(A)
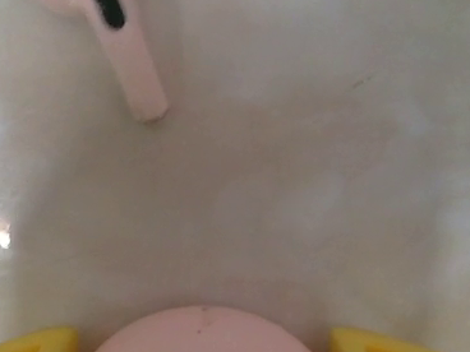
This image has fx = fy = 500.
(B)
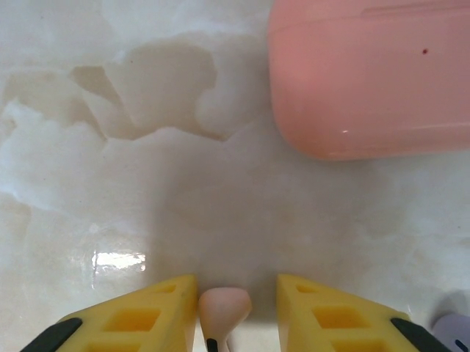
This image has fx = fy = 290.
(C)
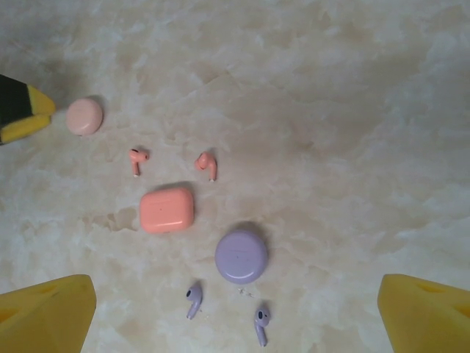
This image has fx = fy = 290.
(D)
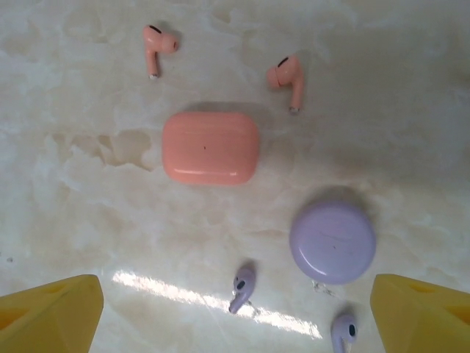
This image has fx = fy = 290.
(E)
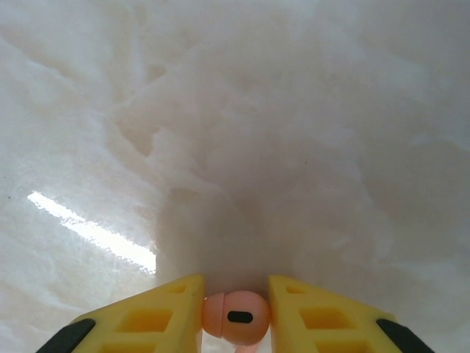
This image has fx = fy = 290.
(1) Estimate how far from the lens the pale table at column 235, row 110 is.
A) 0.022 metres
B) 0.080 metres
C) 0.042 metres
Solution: B)
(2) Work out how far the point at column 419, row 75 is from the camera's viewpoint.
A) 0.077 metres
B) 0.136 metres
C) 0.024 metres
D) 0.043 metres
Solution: A)
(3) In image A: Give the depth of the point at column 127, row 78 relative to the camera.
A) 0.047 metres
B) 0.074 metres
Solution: B)
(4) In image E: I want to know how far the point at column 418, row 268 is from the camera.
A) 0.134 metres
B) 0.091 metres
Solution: B)
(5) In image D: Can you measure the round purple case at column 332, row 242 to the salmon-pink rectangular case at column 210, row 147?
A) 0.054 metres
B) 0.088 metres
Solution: B)
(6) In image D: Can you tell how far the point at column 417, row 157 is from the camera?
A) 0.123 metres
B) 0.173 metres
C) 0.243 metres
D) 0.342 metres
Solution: B)
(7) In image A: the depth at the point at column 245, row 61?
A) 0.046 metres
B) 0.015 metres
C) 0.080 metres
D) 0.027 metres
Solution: C)
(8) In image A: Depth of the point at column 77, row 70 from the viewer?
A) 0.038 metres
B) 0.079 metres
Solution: B)
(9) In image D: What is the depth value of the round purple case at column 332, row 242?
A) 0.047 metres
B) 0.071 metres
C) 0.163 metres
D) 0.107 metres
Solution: C)
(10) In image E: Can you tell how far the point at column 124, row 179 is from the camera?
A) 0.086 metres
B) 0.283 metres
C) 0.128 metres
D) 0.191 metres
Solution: A)
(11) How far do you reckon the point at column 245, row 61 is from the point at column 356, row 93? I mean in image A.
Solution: 0.019 metres.
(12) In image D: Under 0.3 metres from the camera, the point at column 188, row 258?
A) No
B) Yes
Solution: B)
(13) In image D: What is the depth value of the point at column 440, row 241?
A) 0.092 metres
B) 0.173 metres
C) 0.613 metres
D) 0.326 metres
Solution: B)
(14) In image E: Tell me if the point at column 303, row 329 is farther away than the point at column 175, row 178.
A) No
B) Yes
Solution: A)
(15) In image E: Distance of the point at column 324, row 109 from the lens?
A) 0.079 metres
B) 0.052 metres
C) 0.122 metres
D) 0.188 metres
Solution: A)
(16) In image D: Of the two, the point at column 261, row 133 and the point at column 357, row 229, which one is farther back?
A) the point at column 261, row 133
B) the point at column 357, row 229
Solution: A)
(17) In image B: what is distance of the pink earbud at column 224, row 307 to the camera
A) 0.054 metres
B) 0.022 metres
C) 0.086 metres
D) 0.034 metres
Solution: C)
